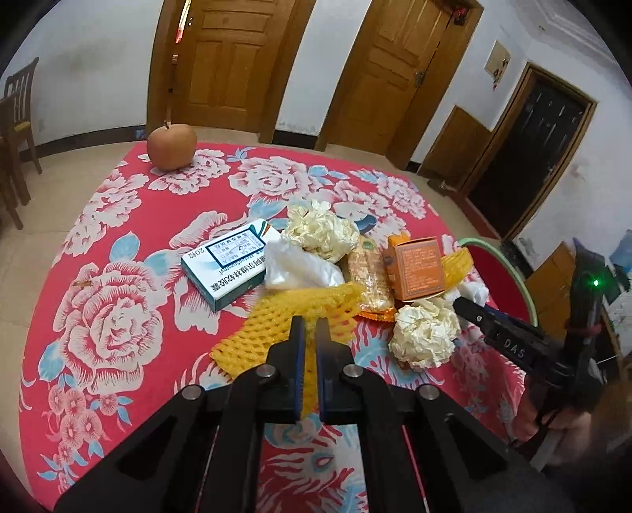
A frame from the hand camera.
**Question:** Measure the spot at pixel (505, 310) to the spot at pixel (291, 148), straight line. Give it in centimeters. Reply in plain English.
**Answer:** The actual distance between the spot at pixel (505, 310) and the spot at pixel (291, 148) is close to 174.0 cm.

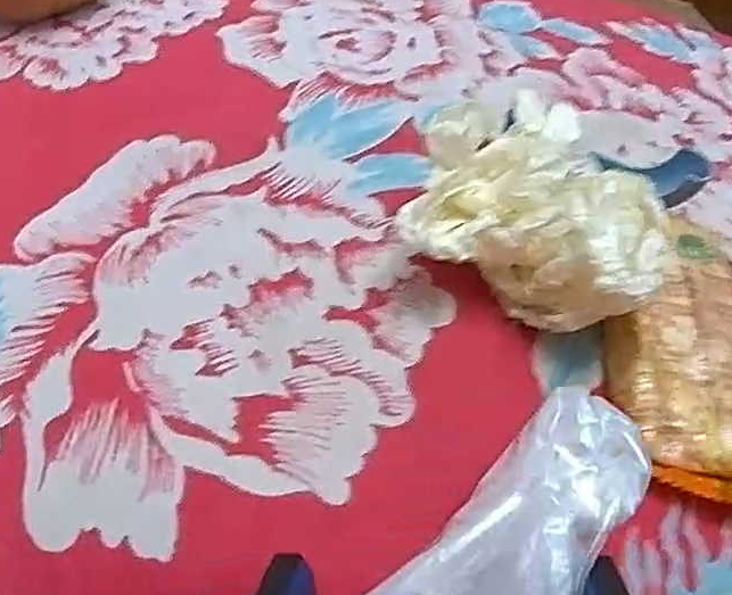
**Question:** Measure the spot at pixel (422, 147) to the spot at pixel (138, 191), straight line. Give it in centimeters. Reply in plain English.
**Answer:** The actual distance between the spot at pixel (422, 147) and the spot at pixel (138, 191) is close to 9.6 cm.

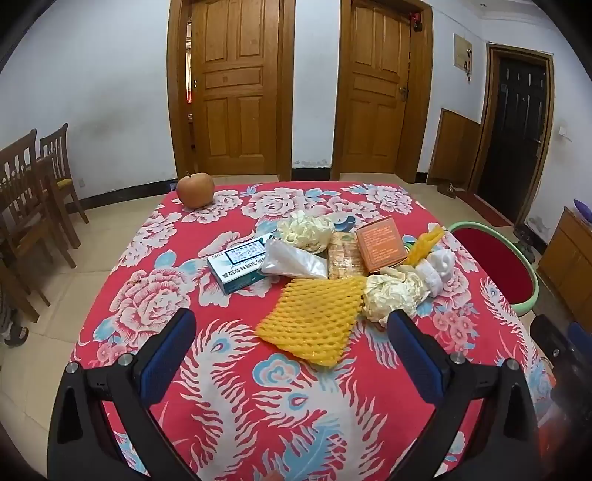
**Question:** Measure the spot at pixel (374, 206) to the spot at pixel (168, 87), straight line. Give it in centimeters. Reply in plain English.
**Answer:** The actual distance between the spot at pixel (374, 206) and the spot at pixel (168, 87) is close to 177.4 cm.

